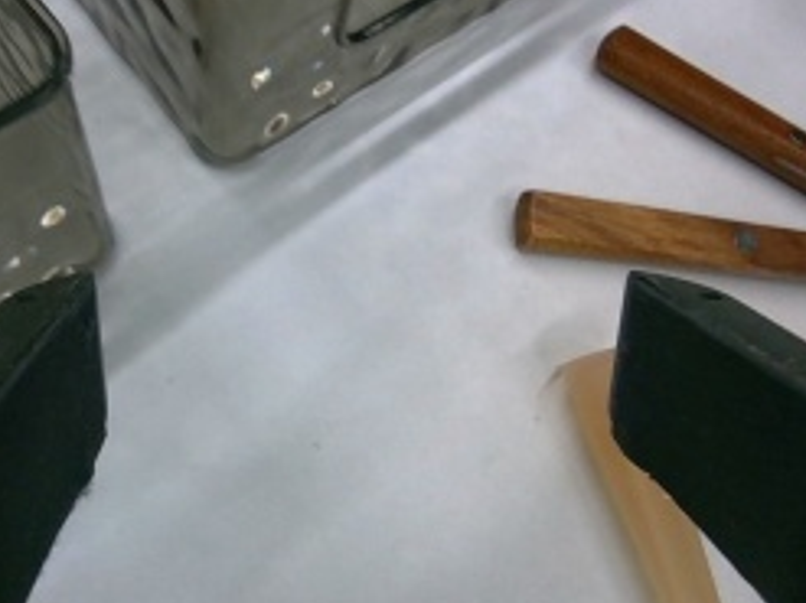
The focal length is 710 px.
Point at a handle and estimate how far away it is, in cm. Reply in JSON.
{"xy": [794, 158], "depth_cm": 20.5}
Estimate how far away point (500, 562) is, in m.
0.166
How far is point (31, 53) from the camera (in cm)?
12.7
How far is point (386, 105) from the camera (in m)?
0.207
